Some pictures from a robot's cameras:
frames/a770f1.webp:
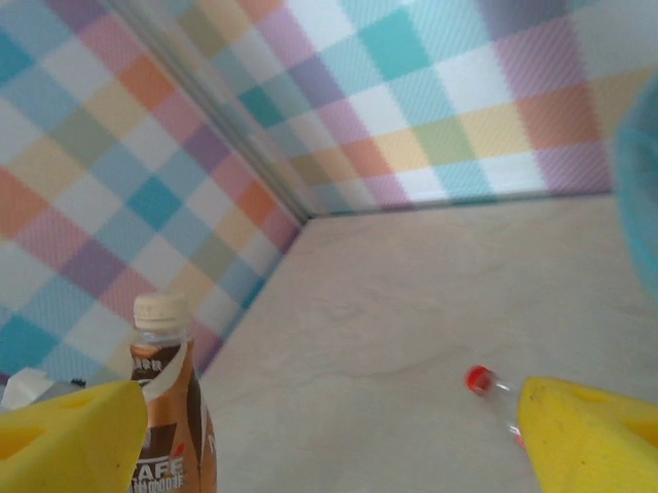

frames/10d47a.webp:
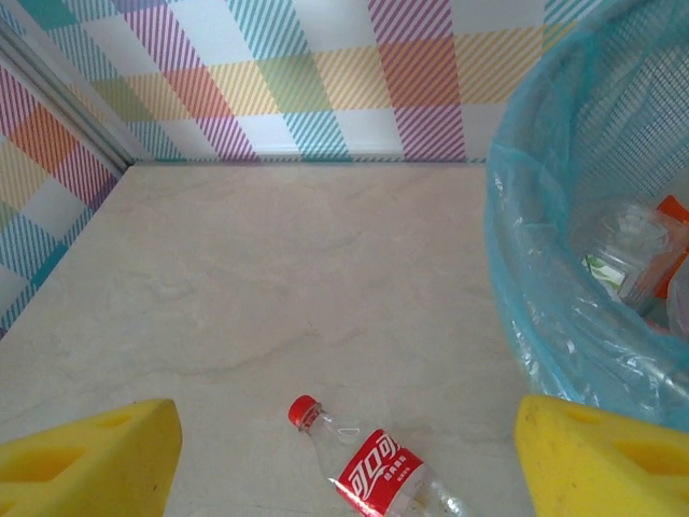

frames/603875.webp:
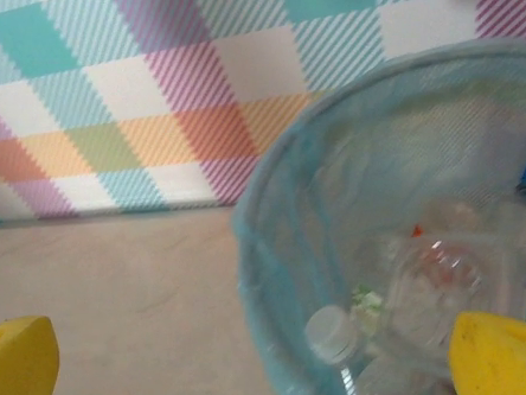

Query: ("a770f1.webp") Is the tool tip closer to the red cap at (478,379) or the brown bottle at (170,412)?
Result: The brown bottle.
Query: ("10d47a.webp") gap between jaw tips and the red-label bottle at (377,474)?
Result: 27.6 centimetres.
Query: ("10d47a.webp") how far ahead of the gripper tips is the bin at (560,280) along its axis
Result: 7.1 centimetres.
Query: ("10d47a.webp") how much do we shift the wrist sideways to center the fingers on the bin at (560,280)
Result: Right: 8.1 centimetres.
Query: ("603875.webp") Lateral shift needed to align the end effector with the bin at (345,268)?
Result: Right: 7.5 centimetres.
